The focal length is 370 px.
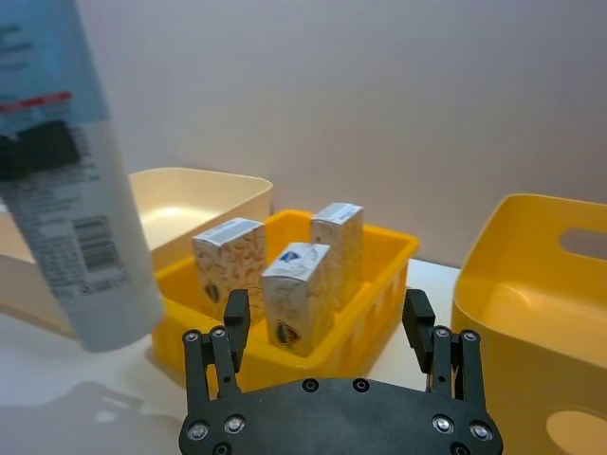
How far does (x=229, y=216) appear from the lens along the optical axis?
0.463m

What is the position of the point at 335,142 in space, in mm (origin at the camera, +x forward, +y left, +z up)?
(524, -42, 119)

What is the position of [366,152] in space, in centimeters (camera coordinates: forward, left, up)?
(50.8, -8.3, 10.2)

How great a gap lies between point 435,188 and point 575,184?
14.9cm

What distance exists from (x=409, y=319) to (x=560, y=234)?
33.7 cm

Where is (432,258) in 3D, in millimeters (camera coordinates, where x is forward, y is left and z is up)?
(515, -175, -43)

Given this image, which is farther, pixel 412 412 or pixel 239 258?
pixel 239 258

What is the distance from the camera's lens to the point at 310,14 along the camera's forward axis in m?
0.481

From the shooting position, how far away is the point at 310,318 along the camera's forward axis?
0.872 ft

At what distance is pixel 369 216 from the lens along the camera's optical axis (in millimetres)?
538

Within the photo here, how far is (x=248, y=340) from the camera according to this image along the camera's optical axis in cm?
24.7

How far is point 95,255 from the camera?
18.1cm

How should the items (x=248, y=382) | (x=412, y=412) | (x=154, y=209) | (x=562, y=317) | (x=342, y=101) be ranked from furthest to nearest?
(x=154, y=209) > (x=342, y=101) > (x=562, y=317) > (x=248, y=382) > (x=412, y=412)

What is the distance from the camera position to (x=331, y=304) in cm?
32.1

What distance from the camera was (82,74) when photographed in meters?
0.160

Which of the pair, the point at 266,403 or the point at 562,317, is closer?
the point at 266,403

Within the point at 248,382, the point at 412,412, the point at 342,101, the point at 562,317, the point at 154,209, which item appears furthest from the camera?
the point at 154,209

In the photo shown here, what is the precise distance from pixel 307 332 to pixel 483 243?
19.7 cm

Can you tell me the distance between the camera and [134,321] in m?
0.200

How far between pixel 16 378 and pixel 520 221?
20.12 inches

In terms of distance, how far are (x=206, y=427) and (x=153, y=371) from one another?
23.8 cm

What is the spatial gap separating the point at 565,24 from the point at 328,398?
1.446ft

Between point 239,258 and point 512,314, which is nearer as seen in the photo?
point 239,258
